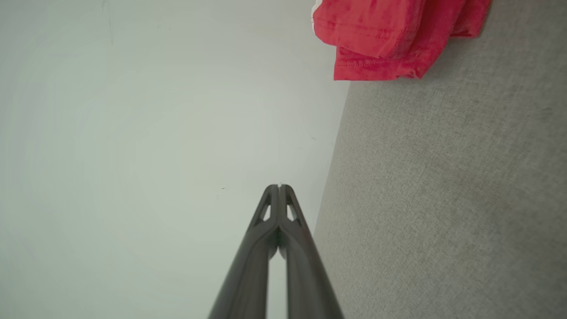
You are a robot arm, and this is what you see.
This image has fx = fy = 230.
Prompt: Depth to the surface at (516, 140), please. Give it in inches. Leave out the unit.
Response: 4.6

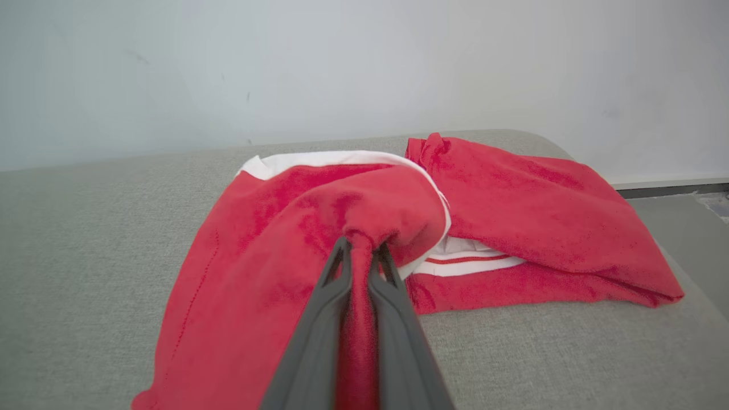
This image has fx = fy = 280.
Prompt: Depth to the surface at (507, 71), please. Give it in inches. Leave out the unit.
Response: 19.2

